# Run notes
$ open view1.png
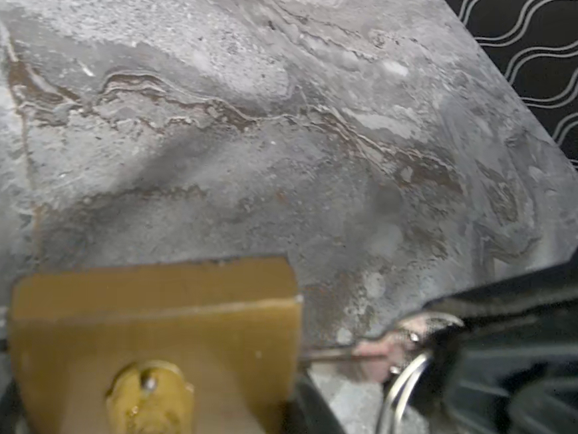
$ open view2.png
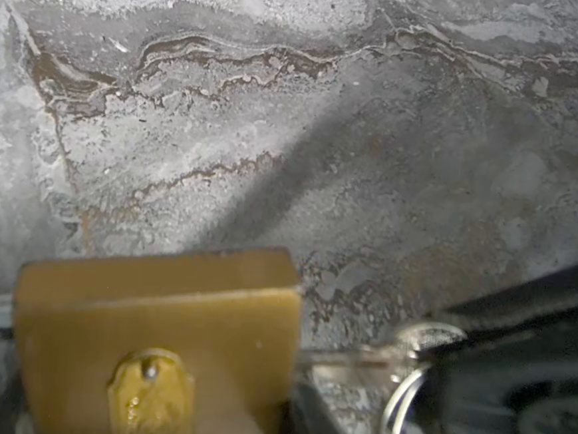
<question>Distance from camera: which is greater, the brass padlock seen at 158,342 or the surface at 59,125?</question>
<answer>the surface at 59,125</answer>
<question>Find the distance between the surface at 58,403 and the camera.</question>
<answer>approximately 7.1 cm</answer>
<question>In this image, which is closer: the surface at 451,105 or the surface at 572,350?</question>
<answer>the surface at 572,350</answer>
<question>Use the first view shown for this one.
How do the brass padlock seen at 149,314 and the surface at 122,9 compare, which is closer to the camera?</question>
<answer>the brass padlock seen at 149,314</answer>
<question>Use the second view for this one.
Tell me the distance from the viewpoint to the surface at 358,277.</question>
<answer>approximately 16.8 cm</answer>
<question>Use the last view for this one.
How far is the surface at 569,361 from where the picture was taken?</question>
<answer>approximately 8.8 cm</answer>
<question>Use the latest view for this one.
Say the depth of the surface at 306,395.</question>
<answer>approximately 8.8 cm</answer>
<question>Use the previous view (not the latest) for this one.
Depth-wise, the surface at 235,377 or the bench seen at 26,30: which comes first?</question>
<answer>the surface at 235,377</answer>
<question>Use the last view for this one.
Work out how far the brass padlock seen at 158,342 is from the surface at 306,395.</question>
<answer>approximately 3.0 cm</answer>
